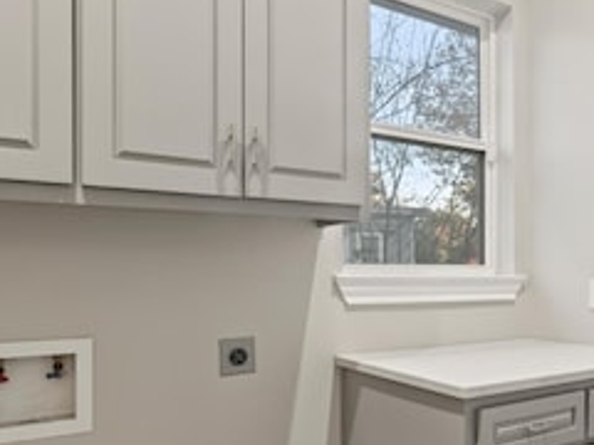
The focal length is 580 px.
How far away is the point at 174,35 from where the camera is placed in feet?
4.71

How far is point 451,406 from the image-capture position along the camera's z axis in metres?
1.42

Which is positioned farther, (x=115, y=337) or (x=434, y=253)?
(x=434, y=253)

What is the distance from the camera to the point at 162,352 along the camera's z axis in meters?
1.68

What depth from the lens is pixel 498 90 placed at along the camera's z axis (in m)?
2.51

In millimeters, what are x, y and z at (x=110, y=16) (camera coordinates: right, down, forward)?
(-396, -444, 1372)

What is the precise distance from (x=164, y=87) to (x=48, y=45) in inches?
9.6

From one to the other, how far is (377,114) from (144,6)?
3.52ft

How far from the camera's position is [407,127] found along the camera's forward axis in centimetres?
230

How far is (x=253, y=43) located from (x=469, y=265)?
1.36 m

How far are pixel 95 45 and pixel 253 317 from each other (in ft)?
2.88

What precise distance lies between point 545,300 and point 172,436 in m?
1.60

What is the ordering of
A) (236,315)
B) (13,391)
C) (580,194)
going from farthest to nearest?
(580,194) → (236,315) → (13,391)

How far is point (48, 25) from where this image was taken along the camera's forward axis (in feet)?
4.33

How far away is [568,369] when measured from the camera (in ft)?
5.16

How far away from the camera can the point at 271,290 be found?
1844 millimetres

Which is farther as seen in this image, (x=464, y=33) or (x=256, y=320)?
(x=464, y=33)

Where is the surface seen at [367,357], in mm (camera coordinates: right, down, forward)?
(253, 468, 1914)

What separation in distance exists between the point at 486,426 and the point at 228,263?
886mm

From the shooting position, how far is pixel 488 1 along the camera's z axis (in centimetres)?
245

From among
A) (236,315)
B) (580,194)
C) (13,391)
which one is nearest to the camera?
(13,391)

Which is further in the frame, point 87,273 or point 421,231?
point 421,231

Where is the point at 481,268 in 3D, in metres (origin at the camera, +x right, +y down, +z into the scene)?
(0.81, 0.21, 2.40)
